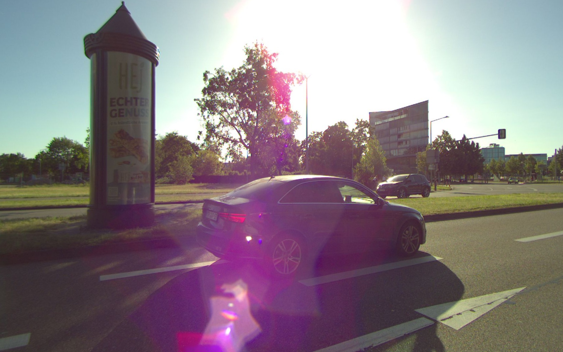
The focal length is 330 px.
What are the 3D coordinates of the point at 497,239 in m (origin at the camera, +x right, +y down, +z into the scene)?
(4.70, 1.33, 7.17)

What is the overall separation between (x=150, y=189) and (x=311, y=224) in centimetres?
518

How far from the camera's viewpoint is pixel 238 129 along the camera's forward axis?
24.1 meters

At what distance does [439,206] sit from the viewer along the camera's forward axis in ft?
38.6

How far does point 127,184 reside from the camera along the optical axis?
755 cm

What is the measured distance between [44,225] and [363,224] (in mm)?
7087

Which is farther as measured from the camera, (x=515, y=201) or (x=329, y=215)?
(x=515, y=201)

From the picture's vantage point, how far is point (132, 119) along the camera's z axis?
7593 millimetres

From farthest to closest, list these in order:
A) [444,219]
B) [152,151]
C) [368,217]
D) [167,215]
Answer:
[444,219] > [152,151] > [368,217] > [167,215]

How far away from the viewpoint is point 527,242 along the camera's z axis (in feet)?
22.9

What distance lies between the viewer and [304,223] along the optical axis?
464cm

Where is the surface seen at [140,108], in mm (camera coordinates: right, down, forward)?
(-3409, -1554, 7775)

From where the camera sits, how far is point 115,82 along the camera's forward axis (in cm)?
739

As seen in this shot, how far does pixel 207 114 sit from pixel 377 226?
835 inches

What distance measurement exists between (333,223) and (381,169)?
4256 cm

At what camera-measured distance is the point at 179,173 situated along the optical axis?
59939 mm

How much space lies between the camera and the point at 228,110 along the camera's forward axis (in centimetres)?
2451

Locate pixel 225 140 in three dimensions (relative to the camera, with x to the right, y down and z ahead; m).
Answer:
(-4.59, -2.75, 26.44)

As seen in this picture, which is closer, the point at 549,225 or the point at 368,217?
the point at 368,217

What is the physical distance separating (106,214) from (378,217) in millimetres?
5810

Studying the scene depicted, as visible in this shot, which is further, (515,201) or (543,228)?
(515,201)

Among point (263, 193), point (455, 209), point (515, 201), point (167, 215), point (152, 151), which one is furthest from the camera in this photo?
point (515, 201)

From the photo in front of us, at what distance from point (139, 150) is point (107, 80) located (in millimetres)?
1655
